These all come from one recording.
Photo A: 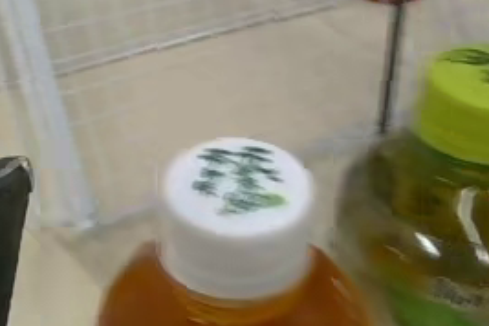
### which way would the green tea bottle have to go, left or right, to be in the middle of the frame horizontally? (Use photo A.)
left

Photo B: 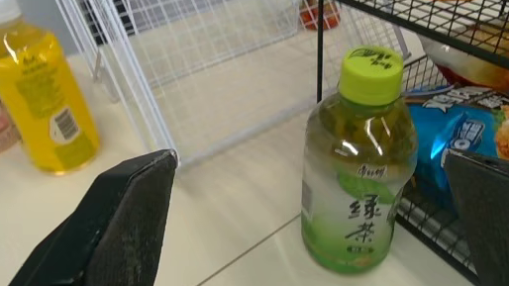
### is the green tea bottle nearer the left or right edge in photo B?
right

